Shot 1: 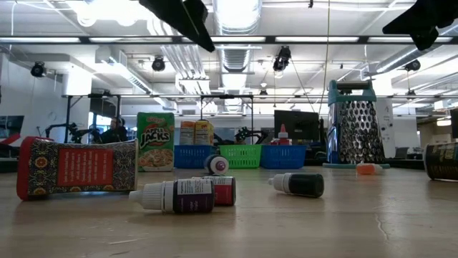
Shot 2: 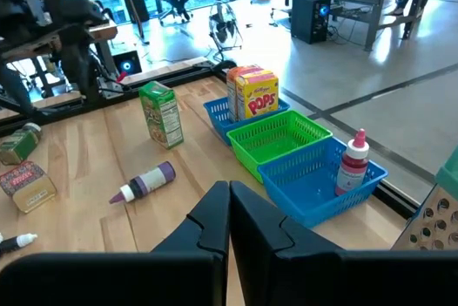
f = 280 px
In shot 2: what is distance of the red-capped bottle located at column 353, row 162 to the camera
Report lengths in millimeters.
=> 390 mm
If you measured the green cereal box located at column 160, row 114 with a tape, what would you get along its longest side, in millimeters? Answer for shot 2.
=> 139 mm
